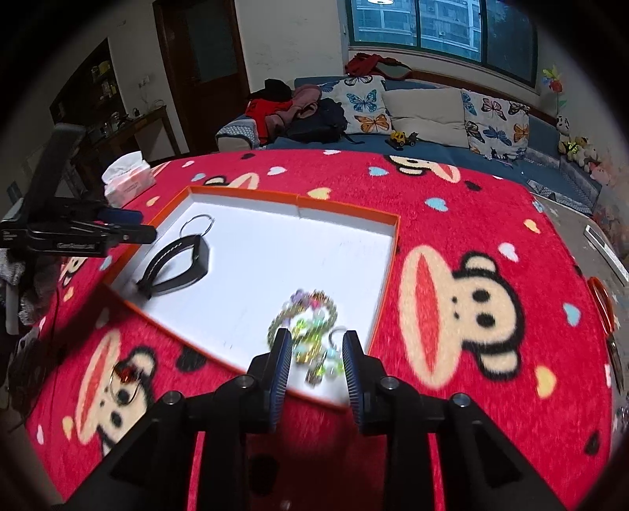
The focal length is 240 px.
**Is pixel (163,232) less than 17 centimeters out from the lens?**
Nope

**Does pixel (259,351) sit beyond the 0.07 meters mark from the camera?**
Yep

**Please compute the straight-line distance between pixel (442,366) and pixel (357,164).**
About 32.1 centimeters, straight-line.

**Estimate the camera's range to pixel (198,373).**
Estimated at 17.3 centimeters.

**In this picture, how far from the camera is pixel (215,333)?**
That's 19.5 centimeters.

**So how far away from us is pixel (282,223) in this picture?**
Roughly 27.6 centimeters from the viewpoint.

